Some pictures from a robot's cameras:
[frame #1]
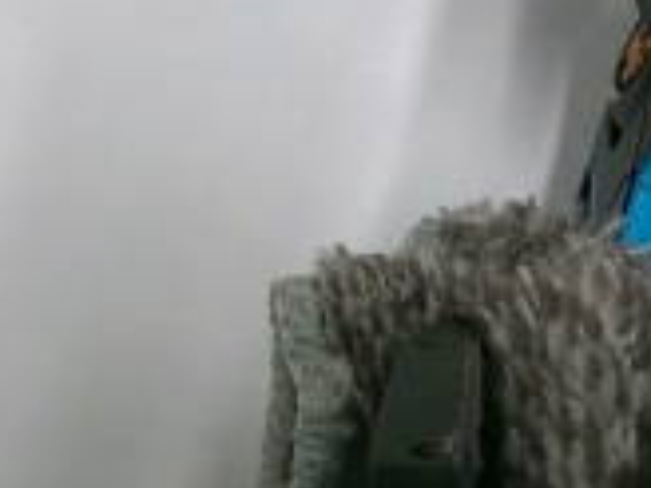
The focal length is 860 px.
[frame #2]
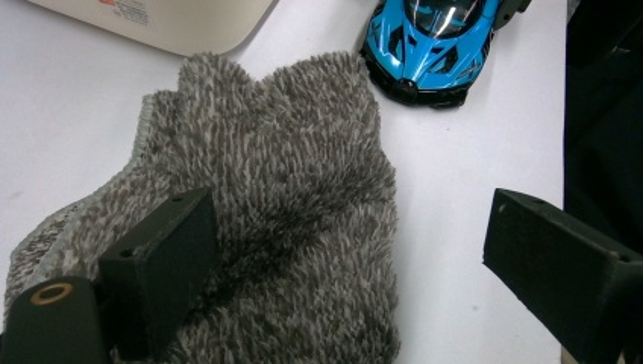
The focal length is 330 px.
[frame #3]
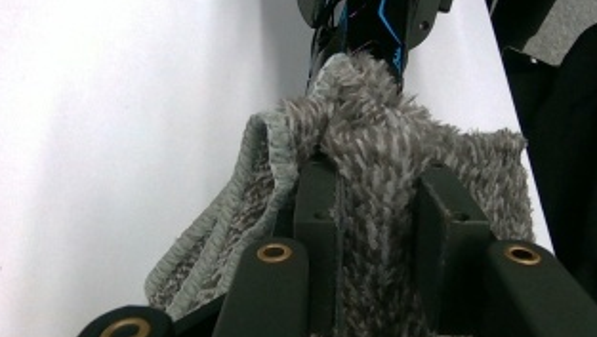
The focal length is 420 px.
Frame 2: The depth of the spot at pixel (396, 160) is 17.4 centimetres.
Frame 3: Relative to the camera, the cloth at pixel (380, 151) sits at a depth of 9.1 centimetres.
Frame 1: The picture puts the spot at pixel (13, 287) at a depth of 16.7 centimetres.
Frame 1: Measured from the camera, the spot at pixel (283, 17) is 18.8 centimetres away.
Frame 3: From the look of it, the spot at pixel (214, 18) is 20.4 centimetres from the camera.
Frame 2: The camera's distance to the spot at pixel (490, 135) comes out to 18.4 centimetres.
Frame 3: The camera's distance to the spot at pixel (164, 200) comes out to 17.3 centimetres.
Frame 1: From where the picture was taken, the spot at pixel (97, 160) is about 17.7 centimetres away.
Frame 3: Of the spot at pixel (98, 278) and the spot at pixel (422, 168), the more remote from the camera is the spot at pixel (98, 278).
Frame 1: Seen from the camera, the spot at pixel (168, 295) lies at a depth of 16.5 centimetres.
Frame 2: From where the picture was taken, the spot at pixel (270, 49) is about 19.6 centimetres away.
